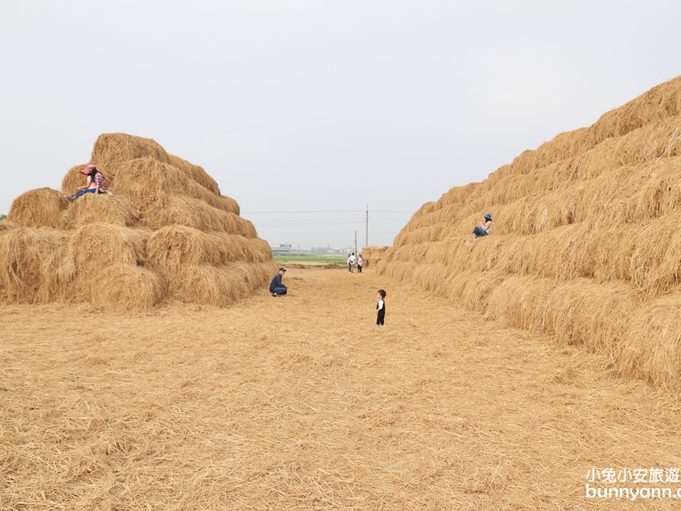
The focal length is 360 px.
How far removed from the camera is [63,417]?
3.59m

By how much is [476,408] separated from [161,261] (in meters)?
9.84

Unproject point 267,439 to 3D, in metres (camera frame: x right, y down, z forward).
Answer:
(-0.65, 1.65, 3.29)

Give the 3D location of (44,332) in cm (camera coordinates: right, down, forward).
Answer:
(-582, 153, 736)

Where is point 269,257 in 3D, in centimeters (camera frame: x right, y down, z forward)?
(-398, 13, 2058)

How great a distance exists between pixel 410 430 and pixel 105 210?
11.7 m

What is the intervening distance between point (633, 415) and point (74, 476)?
16.2ft

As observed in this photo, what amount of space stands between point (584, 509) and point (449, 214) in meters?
18.1

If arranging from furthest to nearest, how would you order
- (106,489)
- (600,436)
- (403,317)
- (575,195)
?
1. (403,317)
2. (575,195)
3. (600,436)
4. (106,489)

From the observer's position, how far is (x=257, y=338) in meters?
7.09

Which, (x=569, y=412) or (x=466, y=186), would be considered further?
(x=466, y=186)

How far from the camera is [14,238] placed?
10022 mm

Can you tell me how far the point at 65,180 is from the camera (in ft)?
43.7

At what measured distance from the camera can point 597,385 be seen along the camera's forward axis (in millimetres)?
4399

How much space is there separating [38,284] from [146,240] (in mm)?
2887

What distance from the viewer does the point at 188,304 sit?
10.5 m

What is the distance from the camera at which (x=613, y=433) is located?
328cm

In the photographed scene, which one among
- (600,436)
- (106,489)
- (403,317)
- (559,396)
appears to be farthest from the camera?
(403,317)

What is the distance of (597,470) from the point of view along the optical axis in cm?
272

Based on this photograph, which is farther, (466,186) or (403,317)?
(466,186)

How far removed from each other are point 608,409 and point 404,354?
2.95 meters

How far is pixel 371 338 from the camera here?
285 inches
